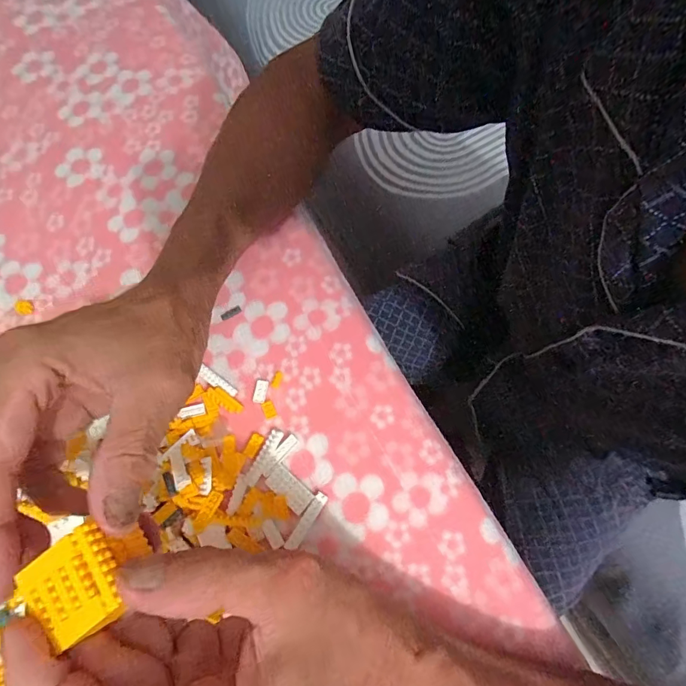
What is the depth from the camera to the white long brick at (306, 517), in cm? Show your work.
Edges: (323, 494), (288, 549)
Real size parallel to the image plane ≈ 4.2 cm
Size in pixels = √((323 - 288)² + (549 - 494)²) = 65 px
Focal length ≈ 410 px
Distance from the camera = focal length · real size / size in pixels = 410 · 4.2 / 65 = 26.5 cm
